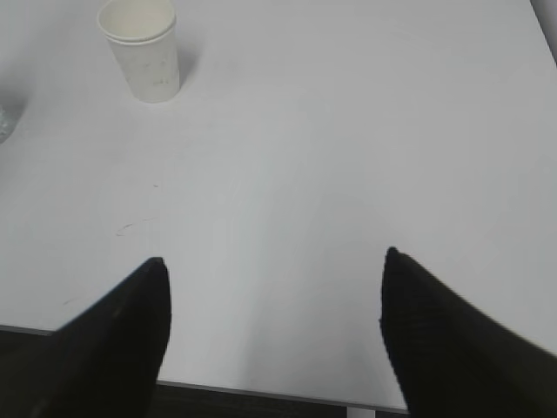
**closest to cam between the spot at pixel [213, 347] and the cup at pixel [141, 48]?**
The spot at pixel [213, 347]

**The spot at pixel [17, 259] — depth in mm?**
About 355 mm

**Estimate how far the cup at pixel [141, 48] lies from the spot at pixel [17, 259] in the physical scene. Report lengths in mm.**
About 211 mm

